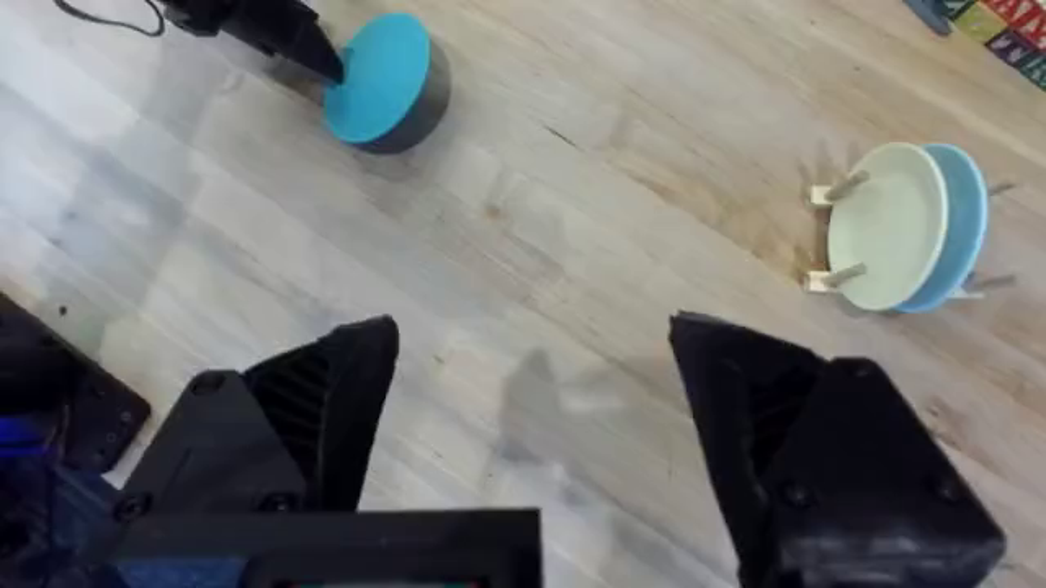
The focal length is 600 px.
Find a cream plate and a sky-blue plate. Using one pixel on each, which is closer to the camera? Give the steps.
Cream plate: at (885, 221), depth ≈ 40.6 cm
Sky-blue plate: at (968, 206), depth ≈ 36.3 cm
Comparison: 36.3 < 40.6
Closer to the camera: sky-blue plate
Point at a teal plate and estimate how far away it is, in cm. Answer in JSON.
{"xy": [375, 74], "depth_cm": 48.9}
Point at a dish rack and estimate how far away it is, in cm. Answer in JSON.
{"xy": [837, 193], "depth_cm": 45.4}
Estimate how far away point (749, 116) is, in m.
0.49
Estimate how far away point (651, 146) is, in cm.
49.5
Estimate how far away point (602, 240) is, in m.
0.49
